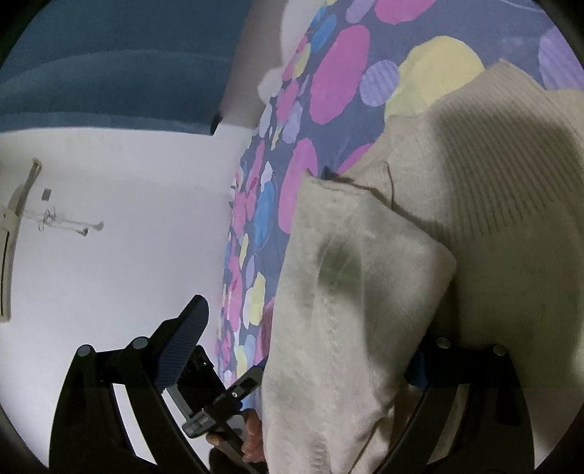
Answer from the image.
dist pixel 100,281 to the white wall at 128,219: 38.8 cm
dist pixel 130,253 to pixel 156,190: 37.9 cm
dist pixel 476,166 to pixel 198,260: 119.8 cm
dist pixel 379,197 to pixel 192,411: 28.8 cm
the white wall at 128,219 depth estimate: 100.4 cm
pixel 100,281 distance to camera: 88.2 cm
which nearer pixel 476,166 vs pixel 379,197: Pixel 476,166
pixel 192,411 depth from viewpoint: 18.0 cm
